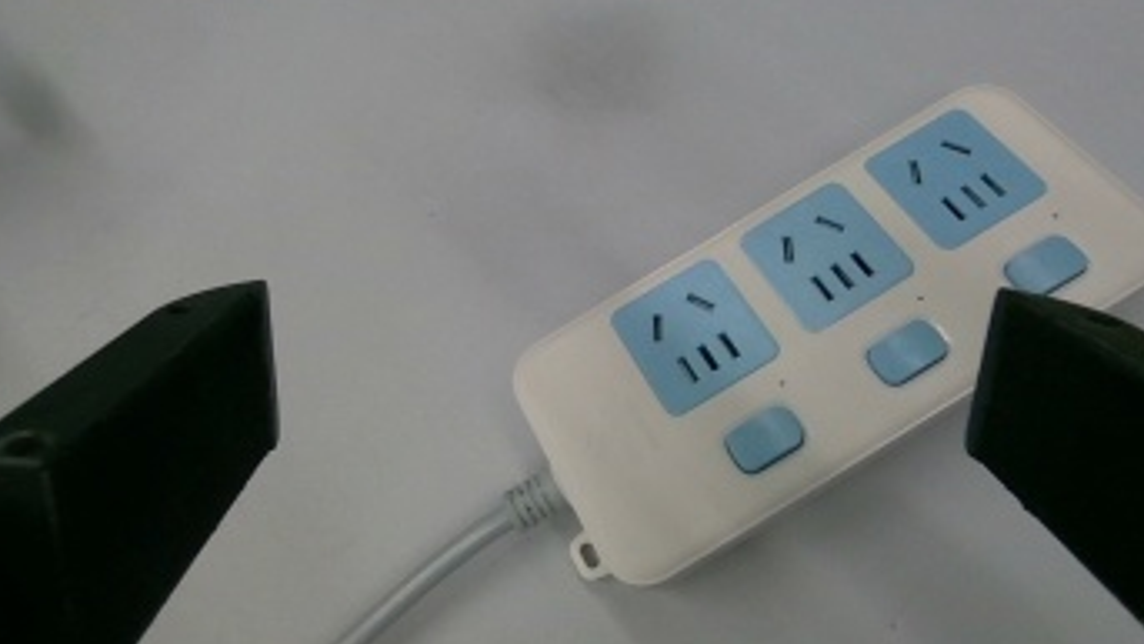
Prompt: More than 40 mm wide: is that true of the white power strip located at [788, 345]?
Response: Yes

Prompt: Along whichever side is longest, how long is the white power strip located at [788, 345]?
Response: 163 mm

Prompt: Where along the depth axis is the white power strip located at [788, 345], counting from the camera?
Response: 188 mm

